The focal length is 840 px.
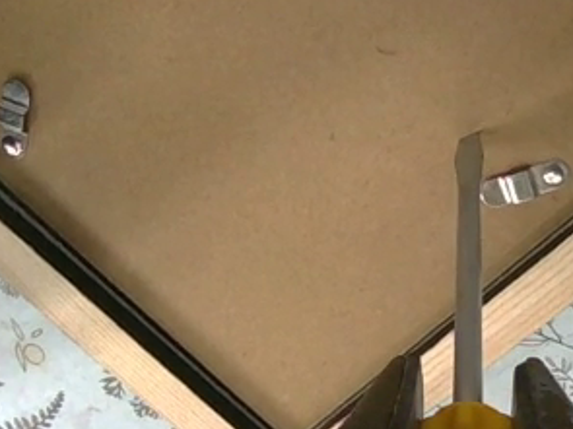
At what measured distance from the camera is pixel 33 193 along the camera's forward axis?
258 mm

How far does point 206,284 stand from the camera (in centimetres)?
25.0

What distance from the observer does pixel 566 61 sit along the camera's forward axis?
195 millimetres

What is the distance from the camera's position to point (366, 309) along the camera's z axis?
0.777 ft

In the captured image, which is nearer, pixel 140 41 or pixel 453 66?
pixel 453 66

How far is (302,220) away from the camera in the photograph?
23.3 cm

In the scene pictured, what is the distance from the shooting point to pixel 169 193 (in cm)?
24.3

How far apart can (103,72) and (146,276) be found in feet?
0.192

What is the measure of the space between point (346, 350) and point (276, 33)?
90mm

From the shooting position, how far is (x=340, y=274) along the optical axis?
236 mm

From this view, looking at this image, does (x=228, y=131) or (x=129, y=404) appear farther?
(x=129, y=404)

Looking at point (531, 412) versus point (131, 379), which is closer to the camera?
point (531, 412)

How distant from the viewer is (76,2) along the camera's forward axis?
0.760 ft

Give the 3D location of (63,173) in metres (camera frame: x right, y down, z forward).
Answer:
(-0.060, -0.011, 0.252)

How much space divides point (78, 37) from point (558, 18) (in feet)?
0.402

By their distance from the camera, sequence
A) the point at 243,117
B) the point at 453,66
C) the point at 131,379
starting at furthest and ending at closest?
the point at 131,379
the point at 243,117
the point at 453,66

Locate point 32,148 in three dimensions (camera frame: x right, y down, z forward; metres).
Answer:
(-0.067, -0.017, 0.252)

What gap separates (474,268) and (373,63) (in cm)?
6.6

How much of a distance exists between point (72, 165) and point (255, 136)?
0.055 meters

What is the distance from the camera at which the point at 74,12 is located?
0.233 meters

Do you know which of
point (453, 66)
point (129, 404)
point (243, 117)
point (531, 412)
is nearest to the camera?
point (531, 412)

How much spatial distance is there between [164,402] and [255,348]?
32 mm

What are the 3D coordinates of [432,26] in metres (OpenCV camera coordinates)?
(0.035, -0.045, 0.203)
